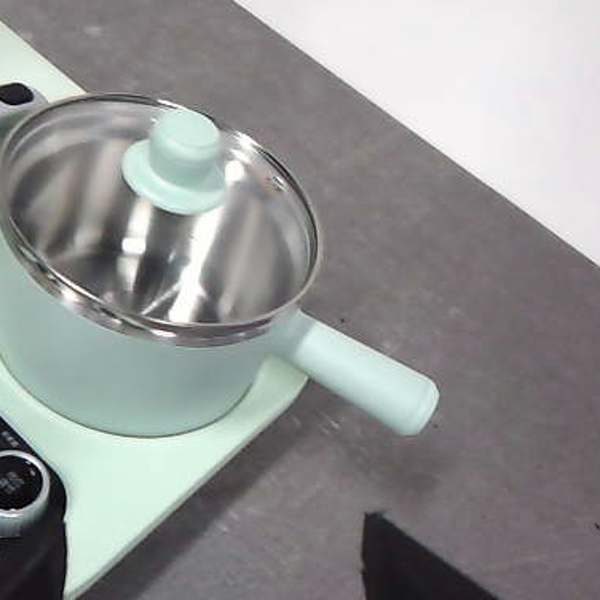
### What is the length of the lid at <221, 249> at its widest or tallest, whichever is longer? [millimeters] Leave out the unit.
156

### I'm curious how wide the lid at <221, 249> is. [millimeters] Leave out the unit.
105

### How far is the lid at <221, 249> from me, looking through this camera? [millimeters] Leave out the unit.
383

